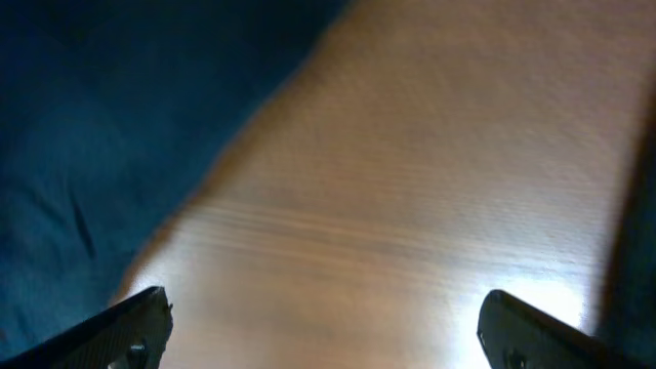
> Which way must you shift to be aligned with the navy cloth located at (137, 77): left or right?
I'd say left.
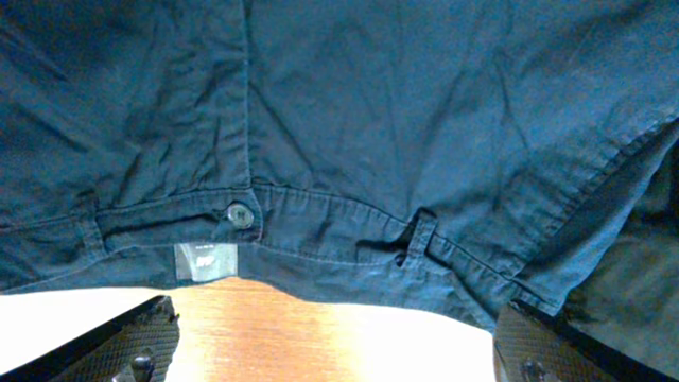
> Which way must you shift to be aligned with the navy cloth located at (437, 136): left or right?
I'd say right.
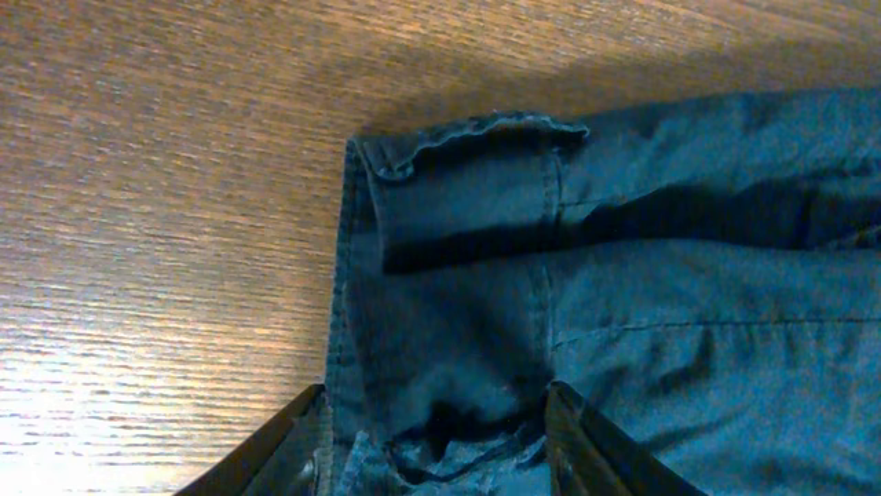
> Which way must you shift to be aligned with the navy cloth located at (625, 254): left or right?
I'd say right.
